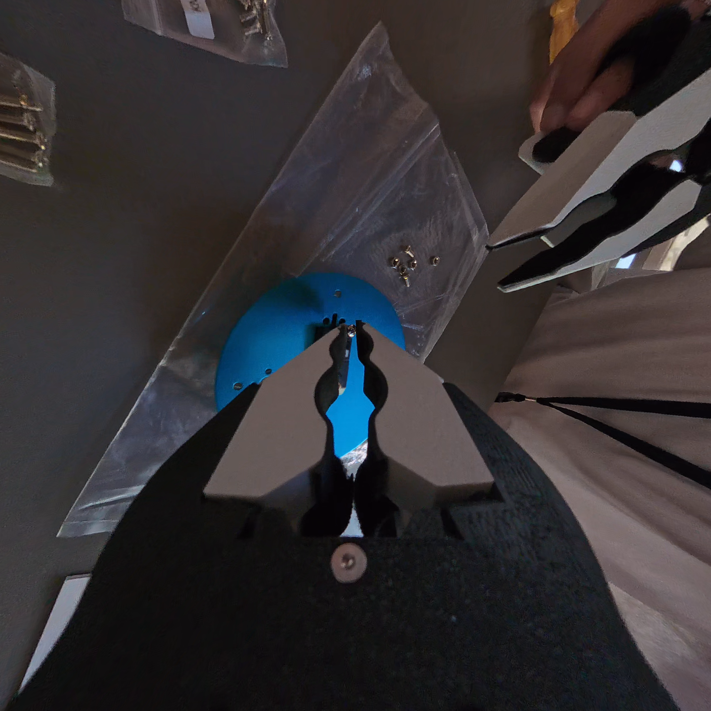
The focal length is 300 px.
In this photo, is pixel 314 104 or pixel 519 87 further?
pixel 519 87

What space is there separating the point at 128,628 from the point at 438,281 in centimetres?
24.6

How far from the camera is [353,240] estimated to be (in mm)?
192

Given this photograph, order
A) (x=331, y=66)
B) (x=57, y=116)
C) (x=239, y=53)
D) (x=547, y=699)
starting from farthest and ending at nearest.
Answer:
(x=331, y=66) → (x=239, y=53) → (x=57, y=116) → (x=547, y=699)

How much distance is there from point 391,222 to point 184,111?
12.4 centimetres

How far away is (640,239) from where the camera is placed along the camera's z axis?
0.156m

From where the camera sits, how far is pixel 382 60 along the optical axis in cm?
16.8

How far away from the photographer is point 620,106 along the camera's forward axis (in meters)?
0.119

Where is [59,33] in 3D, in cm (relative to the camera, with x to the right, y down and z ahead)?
(-10.6, -11.5, 10.6)

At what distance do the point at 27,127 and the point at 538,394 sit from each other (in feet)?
1.649

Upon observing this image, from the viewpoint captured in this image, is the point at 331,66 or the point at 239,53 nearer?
the point at 239,53

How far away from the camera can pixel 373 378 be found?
0.104 meters

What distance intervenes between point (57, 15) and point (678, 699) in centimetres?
58.8

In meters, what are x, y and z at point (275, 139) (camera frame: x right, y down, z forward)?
(-0.041, -0.110, 0.152)

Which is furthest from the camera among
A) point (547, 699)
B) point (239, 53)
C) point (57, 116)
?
point (239, 53)

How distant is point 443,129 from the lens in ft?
0.662

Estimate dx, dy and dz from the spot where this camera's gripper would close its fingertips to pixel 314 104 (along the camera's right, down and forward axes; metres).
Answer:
(-0.021, -0.117, 0.004)

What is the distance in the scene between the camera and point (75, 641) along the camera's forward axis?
0.145ft

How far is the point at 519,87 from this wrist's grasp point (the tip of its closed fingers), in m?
0.238

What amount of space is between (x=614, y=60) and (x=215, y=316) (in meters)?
0.232

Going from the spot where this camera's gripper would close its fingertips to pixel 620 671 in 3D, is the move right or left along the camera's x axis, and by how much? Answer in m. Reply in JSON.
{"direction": "right", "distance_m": 0.037}

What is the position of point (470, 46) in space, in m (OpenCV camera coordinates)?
(0.074, -0.200, 0.194)

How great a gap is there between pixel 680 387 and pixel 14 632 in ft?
1.767

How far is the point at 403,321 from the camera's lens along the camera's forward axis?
23.7 cm

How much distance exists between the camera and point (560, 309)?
43.1 cm

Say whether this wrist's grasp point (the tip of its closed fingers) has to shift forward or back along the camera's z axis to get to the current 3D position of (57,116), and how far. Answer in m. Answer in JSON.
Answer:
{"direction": "back", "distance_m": 0.041}
